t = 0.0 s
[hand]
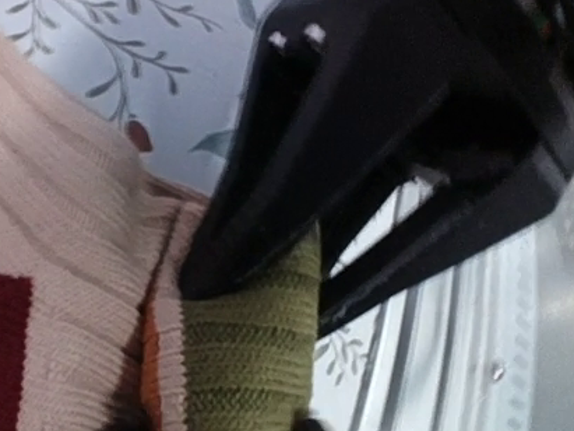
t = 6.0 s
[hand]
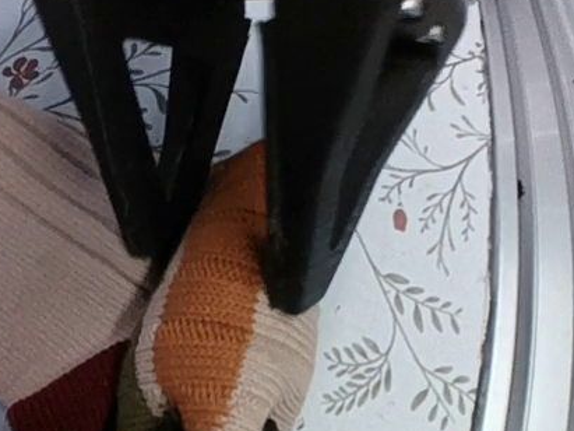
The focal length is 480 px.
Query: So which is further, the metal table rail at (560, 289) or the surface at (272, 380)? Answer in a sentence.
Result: The metal table rail at (560, 289) sits farther back.
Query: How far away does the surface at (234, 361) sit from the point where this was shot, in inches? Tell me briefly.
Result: About 3.4 in.
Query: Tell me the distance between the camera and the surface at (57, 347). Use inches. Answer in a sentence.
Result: I'd say 4.2 in.
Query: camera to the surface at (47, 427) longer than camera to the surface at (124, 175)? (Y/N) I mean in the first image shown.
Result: N
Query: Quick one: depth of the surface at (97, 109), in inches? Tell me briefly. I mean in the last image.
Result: Around 3.8 in.
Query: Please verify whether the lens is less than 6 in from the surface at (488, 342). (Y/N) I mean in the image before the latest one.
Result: N
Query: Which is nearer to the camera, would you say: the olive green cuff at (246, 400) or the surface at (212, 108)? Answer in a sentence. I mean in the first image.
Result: The nearer one is the olive green cuff at (246, 400).
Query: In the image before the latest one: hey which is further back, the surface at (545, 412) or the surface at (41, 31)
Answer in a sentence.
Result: That's the surface at (545, 412).
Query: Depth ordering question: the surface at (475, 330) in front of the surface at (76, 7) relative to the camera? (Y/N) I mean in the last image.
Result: N
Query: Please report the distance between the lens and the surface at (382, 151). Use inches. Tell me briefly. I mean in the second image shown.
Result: Looks like 4.1 in.
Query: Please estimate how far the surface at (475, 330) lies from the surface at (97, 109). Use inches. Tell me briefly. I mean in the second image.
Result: 5.2 in or so.
